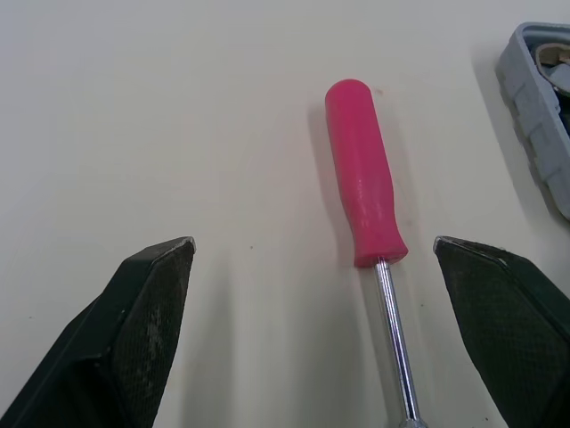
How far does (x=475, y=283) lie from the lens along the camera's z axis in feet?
0.271

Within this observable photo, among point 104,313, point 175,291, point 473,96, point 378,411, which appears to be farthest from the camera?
point 473,96

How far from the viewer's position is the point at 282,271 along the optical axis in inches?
5.44

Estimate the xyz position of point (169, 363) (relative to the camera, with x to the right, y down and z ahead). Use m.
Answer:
(-0.027, 0.034, 0.081)

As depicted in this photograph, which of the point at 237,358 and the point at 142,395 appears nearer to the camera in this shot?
the point at 142,395

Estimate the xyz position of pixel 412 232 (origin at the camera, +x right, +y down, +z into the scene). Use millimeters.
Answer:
(54, 7, 151)

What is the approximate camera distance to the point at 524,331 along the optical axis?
66 millimetres

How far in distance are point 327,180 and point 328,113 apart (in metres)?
0.031

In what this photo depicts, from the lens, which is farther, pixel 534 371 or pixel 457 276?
pixel 457 276

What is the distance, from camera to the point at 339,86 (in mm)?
158

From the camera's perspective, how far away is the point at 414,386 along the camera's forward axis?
124mm

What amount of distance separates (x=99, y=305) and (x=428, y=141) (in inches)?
6.27

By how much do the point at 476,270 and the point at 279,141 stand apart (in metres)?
0.107

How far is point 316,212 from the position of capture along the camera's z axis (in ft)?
0.494

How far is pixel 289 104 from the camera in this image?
17.5cm

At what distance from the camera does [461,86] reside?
0.625ft

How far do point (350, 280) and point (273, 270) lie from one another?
0.031 meters

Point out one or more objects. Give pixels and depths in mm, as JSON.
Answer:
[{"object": "tool case", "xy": [543, 117], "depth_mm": 159}, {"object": "pink screwdriver", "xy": [364, 197], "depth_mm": 137}]
